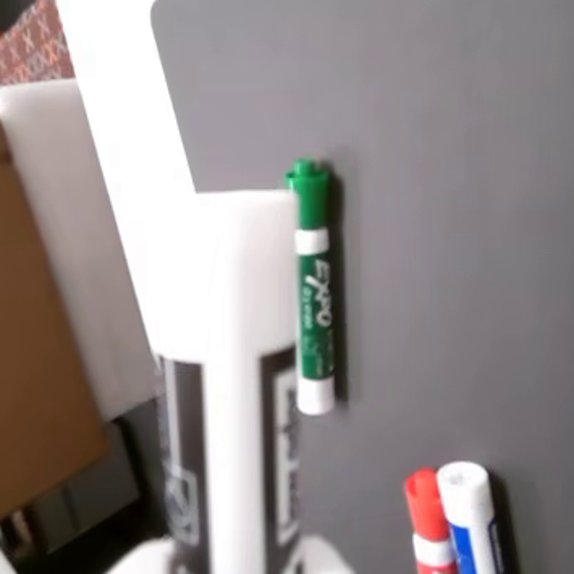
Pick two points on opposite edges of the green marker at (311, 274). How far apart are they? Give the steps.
Actual size ≈ 12.0 cm
Opposite edges: (307, 160), (316, 414)
Size in pixels = √((316 - 307)² + (414 - 160)²) = 254 px
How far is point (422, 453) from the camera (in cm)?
24.8
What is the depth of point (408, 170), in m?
0.21
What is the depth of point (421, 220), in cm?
21.0
